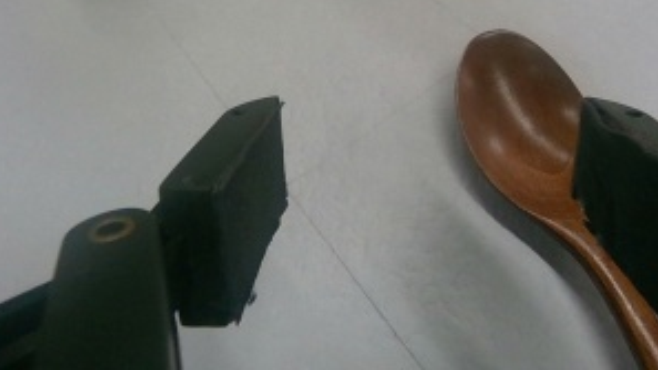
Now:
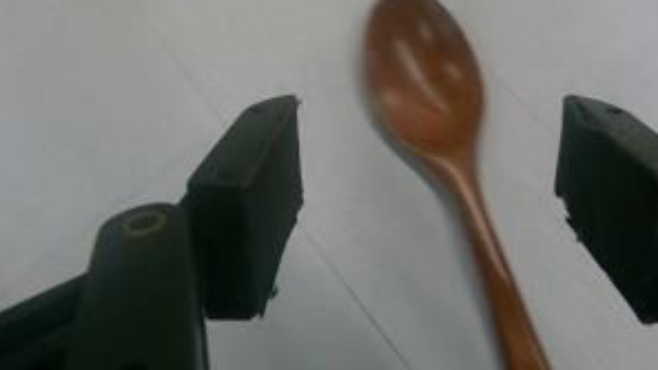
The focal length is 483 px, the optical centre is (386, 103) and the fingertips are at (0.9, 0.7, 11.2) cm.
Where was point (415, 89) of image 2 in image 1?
[523, 137]
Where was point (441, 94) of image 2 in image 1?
[559, 142]
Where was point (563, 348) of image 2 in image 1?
out of view
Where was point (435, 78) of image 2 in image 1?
[547, 125]
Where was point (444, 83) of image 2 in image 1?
[563, 130]
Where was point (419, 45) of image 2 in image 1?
[525, 89]
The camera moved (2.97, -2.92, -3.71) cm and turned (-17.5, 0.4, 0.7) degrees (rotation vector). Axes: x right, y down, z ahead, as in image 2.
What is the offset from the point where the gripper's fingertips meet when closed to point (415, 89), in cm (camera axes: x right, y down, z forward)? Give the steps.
Match in image 1: (523, 137)
Lens distortion: small
Corrected for the turn = (523, 137) rotated by (17.5, -0.4, -0.7) degrees = (522, -14)
Shift in x = 522 - 415 = 107 px
Pixels from centre = 522 - 386 = 136 px
Depth = (focal length · move right - pixels from centre · move ahead) / shift = (483 · 2.97 - 136 · (-3.71)) / 107 = (1434.51 - (-504.56)) / 107 = 1939.07 / 107 = 18.1 cm
Right of the camera = (x - centre x) · depth / focal length = (415 - 386) · 18.1 / 483 = 1.1 cm
Down from the camera = (y - centre y) · depth / focal length = (89 - 103) · 18.1 / 483 = -0.5 cm
From the fingertips = (right, down, depth) - fingertips = (1.1, -0.5, 18.1) - (0.9, 0.7, 11.2) = (0.2, -1.2, 6.9) cm
Between the fingers? no
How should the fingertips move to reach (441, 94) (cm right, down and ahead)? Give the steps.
Match in image 1: (559, 142)
Lens distortion: small
Corrected for the turn = (559, 142) rotated by (17.5, -0.4, -0.7) degrees = (559, -10)
Shift in x = 559 - 441 = 118 px
Pixels from centre = 559 - 386 = 173 px
Depth = (focal length · move right - pixels from centre · move ahead) / shift = (483 · 2.97 - 173 · (-3.71)) / 118 = (1434.51 - (-641.83)) / 118 = 2076.34 / 118 = 17.6 cm
Right of the camera = (x - centre x) · depth / focal length = (441 - 386) · 17.6 / 483 = 2.0 cm
Down from the camera = (y - centre y) · depth / focal length = (94 - 103) · 17.6 / 483 = -0.3 cm
From the fingertips = (right, down, depth) - fingertips = (2.0, -0.3, 17.6) - (0.9, 0.7, 11.2) = (1.1, -1.0, 6.4) cm
Between the fingers? no
